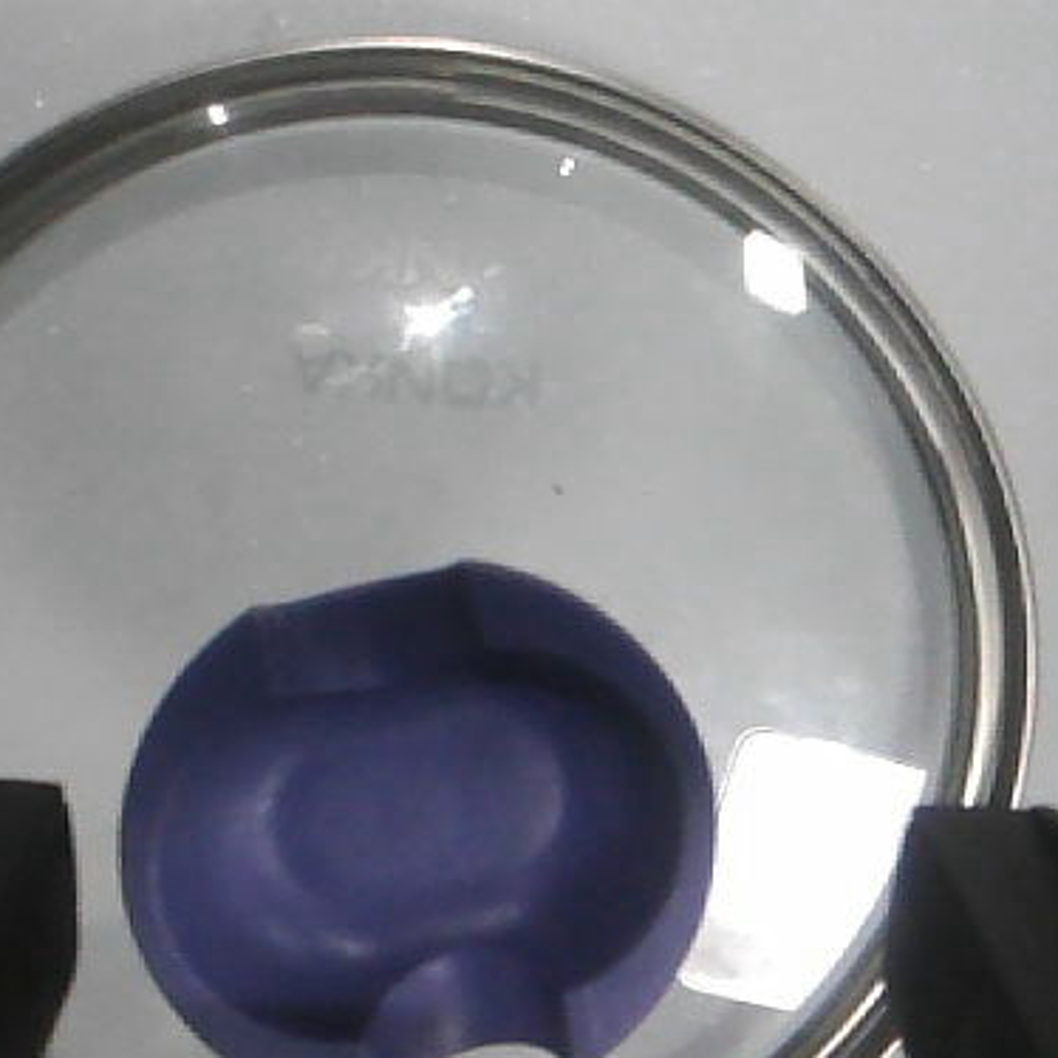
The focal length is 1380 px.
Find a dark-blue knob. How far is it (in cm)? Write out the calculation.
Position in the image: (414, 833)
Opposite edges: (125, 909), (711, 781)
Apparent size = √((711 - 125)² + (909 - 781)²) = 600 px
Real size ≈ 6.2 cm
Distance from the camera = focal length × real size / apparent size = 1380 × 6.2 / 600 = 14.3 cm
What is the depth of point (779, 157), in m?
0.19
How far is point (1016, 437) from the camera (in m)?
0.20
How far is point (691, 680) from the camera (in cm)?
20.4
